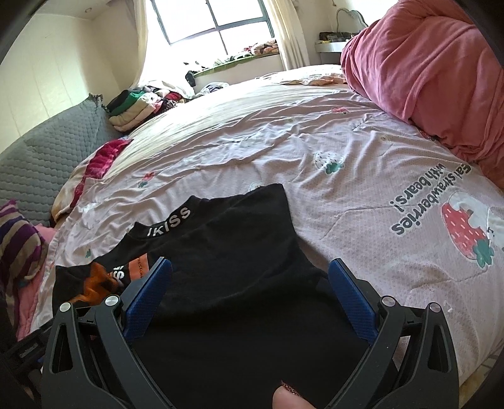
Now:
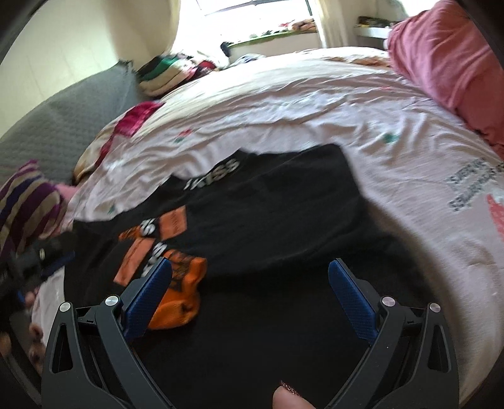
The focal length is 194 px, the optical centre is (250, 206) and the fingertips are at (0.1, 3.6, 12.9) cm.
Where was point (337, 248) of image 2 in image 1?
[269, 288]
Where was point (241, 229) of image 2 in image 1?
[192, 273]
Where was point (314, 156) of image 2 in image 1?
[254, 200]
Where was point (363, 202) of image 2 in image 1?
[297, 241]
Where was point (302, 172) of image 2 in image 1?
[244, 217]
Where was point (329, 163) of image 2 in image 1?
[269, 205]
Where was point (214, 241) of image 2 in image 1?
[173, 284]
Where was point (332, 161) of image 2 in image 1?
[271, 202]
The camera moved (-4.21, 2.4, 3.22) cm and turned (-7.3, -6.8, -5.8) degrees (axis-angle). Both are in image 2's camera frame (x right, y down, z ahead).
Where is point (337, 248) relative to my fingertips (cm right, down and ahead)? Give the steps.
Match in image 1: (269, 288)
Lens distortion: too large to triangulate
Depth by eye ≈ 15.3 cm
Right of the camera ≈ 7.6 cm
Down from the camera ≈ 3.6 cm
From the fingertips = (right, down, depth) - fingertips = (7.6, 3.6, 15.3) - (0.1, 3.6, 12.9) = (7.5, 0.0, 2.4) cm
Would closing now pinch that exact spot? no
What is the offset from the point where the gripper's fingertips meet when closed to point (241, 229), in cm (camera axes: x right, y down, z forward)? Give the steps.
Match in image 1: (192, 273)
Lens distortion: too large to triangulate
Depth by eye ≈ 21.3 cm
Right of the camera = (x - centre x) * depth / focal length = (241 - 250) * 21.3 / 194 = -1.0 cm
Down from the camera = (y - centre y) * depth / focal length = (229 - 206) * 21.3 / 194 = 2.5 cm
From the fingertips = (right, down, depth) - fingertips = (-1.0, 2.5, 21.3) - (0.1, 3.6, 12.9) = (-1.1, -1.1, 8.4) cm
Would closing now pinch that exact spot? no
